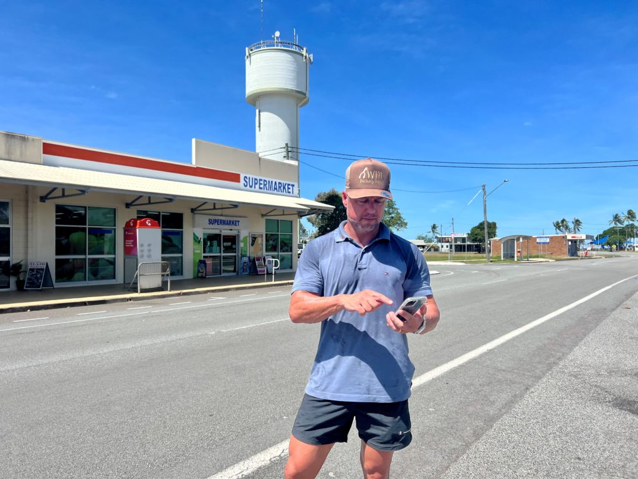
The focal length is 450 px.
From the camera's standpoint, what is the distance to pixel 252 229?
74.3ft

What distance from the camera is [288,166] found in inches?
997

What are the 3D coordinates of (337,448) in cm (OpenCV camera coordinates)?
(14, 165, 355)

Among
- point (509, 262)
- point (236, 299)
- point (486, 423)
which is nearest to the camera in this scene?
point (486, 423)

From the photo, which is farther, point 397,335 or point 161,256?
point 161,256

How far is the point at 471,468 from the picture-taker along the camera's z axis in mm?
3197

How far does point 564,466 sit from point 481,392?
5.09 feet

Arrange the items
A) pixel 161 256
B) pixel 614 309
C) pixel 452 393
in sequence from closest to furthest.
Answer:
pixel 452 393, pixel 614 309, pixel 161 256

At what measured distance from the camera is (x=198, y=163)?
20.3 meters

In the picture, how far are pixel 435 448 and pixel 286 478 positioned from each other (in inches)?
69.7

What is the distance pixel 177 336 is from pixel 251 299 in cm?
587

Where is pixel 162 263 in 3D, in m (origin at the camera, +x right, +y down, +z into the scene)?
(-5.61, 0.86, 16.19)

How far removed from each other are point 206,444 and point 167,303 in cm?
993

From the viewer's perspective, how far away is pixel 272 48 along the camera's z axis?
3878 centimetres

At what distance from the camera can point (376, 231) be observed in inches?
90.0

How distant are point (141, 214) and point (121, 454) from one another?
1569cm

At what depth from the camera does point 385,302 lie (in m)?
1.88

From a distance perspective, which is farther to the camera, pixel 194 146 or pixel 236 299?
pixel 194 146

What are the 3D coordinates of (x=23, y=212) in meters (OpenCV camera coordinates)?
(-9.62, -0.88, 14.65)

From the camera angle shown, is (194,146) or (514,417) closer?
(514,417)

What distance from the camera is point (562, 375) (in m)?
5.52

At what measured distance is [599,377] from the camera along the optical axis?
5.46 m

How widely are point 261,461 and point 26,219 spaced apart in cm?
1486
